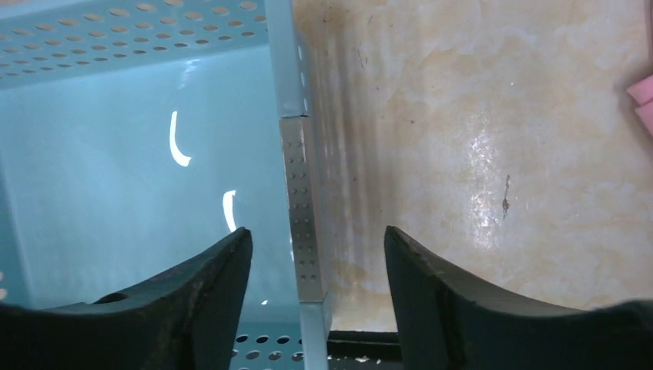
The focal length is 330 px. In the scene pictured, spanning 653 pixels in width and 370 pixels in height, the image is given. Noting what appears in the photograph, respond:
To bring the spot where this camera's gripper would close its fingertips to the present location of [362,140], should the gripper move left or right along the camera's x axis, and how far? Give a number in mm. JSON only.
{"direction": "right", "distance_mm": 27}

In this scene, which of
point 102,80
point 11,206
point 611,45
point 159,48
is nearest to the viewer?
point 611,45

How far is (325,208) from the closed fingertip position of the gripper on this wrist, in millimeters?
74

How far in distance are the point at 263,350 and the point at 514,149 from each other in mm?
197

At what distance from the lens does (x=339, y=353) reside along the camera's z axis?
0.228 meters

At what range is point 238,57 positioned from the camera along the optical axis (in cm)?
21.9

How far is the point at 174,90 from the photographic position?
0.760 ft

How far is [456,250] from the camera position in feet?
0.688

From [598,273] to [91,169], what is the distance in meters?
0.354

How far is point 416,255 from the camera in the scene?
4.19 inches

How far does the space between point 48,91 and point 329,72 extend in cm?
21.9

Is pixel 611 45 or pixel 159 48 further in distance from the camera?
pixel 159 48

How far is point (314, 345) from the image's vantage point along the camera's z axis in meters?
0.146

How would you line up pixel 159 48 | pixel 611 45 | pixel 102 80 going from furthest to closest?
1. pixel 102 80
2. pixel 159 48
3. pixel 611 45

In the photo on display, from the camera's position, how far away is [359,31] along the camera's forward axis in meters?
0.204

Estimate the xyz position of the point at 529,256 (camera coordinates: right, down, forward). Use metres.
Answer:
(0.123, 0.042, 0.201)

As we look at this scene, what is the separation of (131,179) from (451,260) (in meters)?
0.236

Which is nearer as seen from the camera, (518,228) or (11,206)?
(518,228)

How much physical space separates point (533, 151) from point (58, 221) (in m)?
0.351

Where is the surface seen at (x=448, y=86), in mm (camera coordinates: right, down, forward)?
(73, -60, 198)

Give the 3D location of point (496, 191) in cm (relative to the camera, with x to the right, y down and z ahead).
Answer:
(10.2, 0.3, 20.0)

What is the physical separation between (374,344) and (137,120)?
23.2 centimetres

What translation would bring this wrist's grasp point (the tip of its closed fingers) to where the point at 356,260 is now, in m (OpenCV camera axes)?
(0.024, 0.028, 0.075)

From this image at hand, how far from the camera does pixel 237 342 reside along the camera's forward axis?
0.220 m

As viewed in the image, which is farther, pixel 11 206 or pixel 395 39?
pixel 11 206

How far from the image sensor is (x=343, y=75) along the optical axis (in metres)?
0.210

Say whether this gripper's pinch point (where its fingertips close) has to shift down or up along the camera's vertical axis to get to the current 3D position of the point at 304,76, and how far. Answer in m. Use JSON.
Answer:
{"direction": "up", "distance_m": 0.066}
